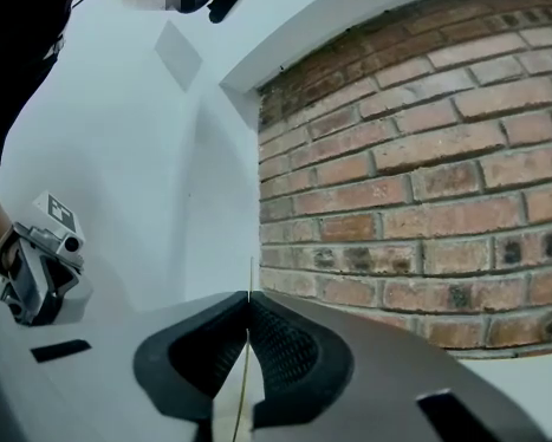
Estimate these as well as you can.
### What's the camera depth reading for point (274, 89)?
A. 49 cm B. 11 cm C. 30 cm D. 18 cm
A

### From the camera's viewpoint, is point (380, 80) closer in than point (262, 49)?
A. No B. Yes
B

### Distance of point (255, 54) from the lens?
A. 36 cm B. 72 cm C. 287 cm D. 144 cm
A

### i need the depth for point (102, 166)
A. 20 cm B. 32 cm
B

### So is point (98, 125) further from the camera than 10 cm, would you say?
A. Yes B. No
A

